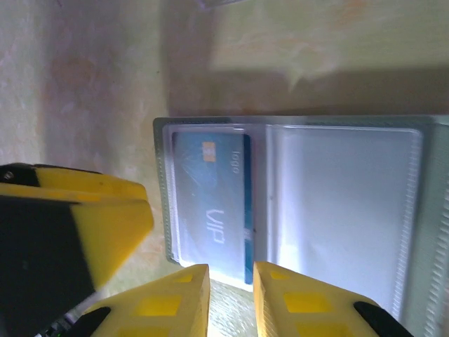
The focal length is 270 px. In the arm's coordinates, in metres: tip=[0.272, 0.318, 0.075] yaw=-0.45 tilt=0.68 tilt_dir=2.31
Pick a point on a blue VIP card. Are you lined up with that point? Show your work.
Blue VIP card: pixel (211, 161)
Going straight down, the gripper lands at: (294, 226)
Gap right in the image ≈ -0.047 m
Gap up in the image ≈ 0.029 m
Image right, in the arm's axes = (cos(yaw), sin(yaw)) = (cos(-0.45), sin(-0.45)) = (0.900, -0.435)
Image up, in the arm's axes = (-sin(yaw), cos(yaw)) = (0.435, 0.900)
Move = gap right * image right + gap up * image up = -0.047 * (0.900, -0.435) + 0.029 * (0.435, 0.900) = (-0.030, 0.047) m
Goal = tip + move = (0.272, 0.318) + (-0.030, 0.047) = (0.242, 0.365) m
Length of the move = sqrt((-0.030)^2 + 0.047^2) = 0.056 m
Lined up (within 0.02 m)? 0.056 >= 0.02, so no
